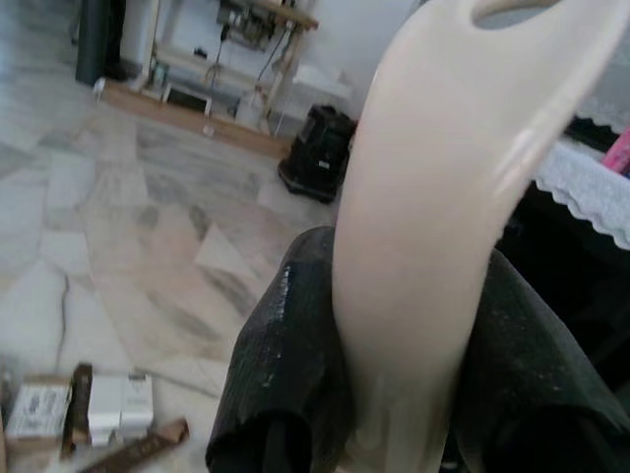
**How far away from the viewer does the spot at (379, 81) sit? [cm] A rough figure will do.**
7 cm.

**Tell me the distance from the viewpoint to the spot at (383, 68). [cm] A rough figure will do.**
7 cm.

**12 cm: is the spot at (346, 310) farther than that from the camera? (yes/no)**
No.

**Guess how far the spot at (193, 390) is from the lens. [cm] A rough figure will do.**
89 cm.

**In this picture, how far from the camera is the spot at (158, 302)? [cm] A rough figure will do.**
105 cm.

